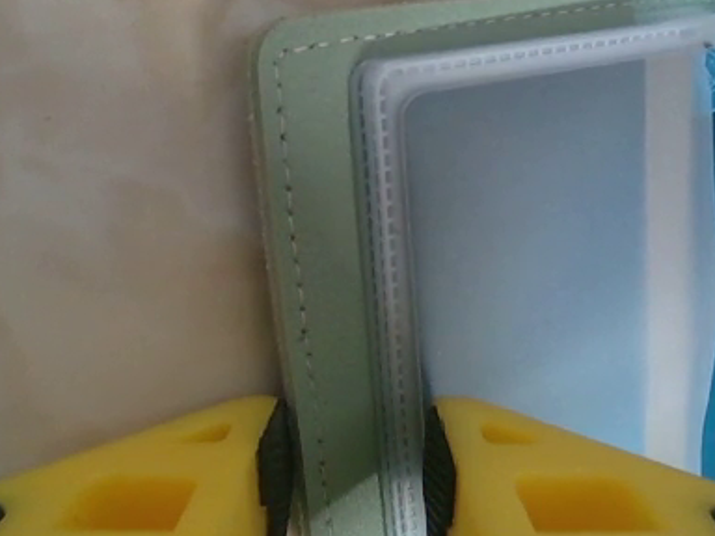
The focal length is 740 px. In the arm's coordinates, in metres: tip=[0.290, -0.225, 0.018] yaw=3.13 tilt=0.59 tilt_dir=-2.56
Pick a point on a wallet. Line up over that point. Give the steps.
Wallet: at (643, 216)
Spot straight below the gripper: (356, 429)
Gap right in the image ≈ 0.047 m
Gap up in the image ≈ 0.025 m
Image right, in the arm's axes = (cos(yaw), sin(yaw)) = (cos(3.13), sin(3.13)) = (-1.000, 0.012)
Image up, in the arm's axes = (-sin(yaw), cos(yaw)) = (-0.012, -1.000)
Move = gap right * image right + gap up * image up = 0.047 * (-1.000, 0.012) + 0.025 * (-0.012, -1.000) = (-0.047, -0.024) m
Goal = tip + move = (0.290, -0.225) + (-0.047, -0.024) = (0.243, -0.249) m
Distance to move = sqrt((-0.047)^2 + (-0.024)^2) = 0.053 m
Lined up already (within 0.02 m)? 0.053 >= 0.02, so no
